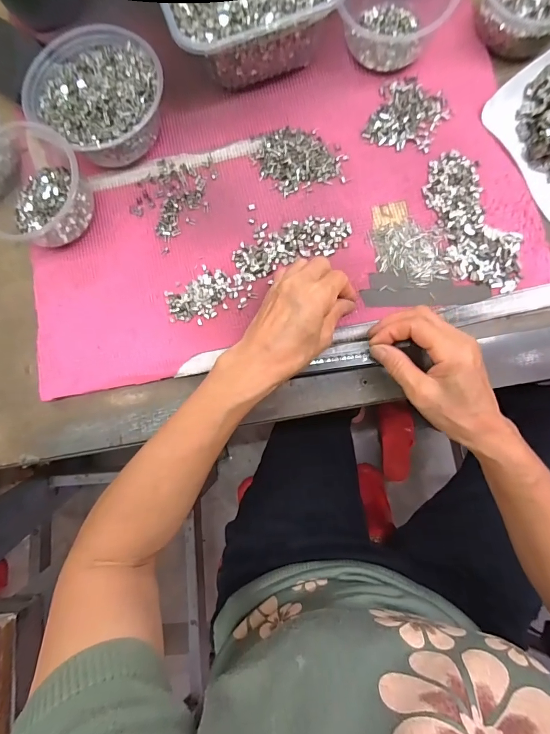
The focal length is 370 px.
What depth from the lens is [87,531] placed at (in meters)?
0.304

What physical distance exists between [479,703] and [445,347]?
0.231 metres

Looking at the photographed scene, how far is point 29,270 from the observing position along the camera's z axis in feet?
1.327

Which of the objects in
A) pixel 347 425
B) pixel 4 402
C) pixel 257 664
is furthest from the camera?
pixel 347 425

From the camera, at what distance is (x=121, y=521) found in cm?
29.4

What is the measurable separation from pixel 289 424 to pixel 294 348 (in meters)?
0.336

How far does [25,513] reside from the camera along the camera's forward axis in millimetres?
825

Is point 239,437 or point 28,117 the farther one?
point 239,437

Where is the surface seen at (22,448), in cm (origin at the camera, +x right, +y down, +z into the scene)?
(-26.2, 8.5, 38.7)

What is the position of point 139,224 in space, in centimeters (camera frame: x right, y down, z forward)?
(-14.5, -15.3, 40.1)

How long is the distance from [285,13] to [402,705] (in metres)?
0.548

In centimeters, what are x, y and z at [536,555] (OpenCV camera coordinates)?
(22.2, 15.9, 31.5)

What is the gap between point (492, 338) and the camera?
36.7 cm

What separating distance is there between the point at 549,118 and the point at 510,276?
0.160 metres

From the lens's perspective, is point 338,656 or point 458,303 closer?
point 338,656

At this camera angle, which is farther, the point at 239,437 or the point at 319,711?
the point at 239,437

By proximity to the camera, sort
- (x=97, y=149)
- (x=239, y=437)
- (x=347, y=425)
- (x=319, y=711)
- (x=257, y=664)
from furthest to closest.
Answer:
(x=239, y=437) > (x=347, y=425) > (x=97, y=149) > (x=257, y=664) > (x=319, y=711)

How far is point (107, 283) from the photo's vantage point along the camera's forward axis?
393 mm

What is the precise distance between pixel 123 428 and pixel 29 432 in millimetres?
99

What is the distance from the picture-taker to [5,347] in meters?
0.401

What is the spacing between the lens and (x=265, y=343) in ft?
0.981

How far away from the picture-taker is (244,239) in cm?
38.8

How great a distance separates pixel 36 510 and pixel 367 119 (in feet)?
3.281
